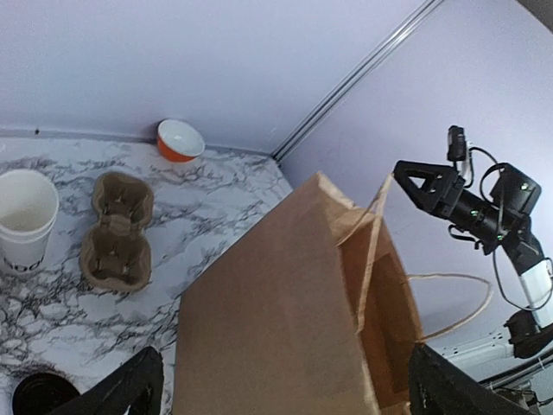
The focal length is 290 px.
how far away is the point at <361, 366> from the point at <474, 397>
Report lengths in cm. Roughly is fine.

12

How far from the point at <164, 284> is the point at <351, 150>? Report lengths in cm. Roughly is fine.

67

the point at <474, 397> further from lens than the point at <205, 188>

no

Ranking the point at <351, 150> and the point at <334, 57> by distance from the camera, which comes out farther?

point at <351, 150>

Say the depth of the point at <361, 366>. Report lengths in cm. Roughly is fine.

17

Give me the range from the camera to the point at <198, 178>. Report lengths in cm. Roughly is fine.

63

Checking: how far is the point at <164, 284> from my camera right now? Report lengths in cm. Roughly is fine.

43

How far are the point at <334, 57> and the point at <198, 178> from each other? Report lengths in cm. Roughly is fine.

50

